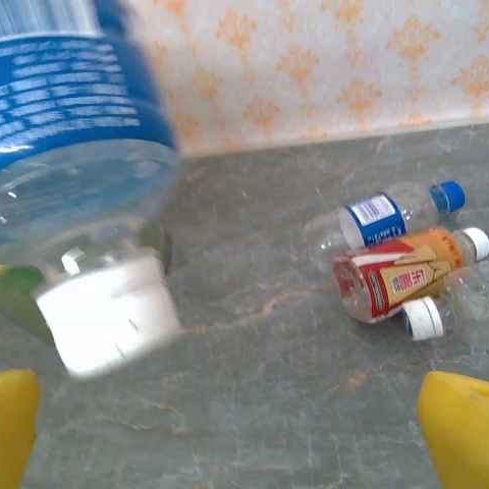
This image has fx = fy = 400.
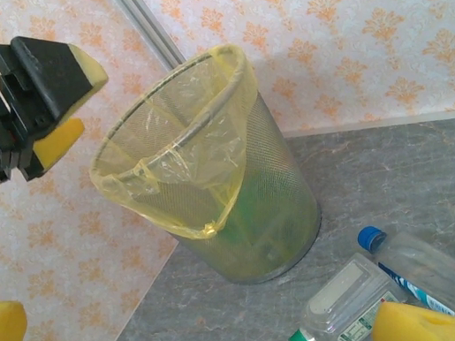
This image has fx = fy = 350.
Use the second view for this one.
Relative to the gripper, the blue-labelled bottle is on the right.
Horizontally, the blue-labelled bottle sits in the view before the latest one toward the left.
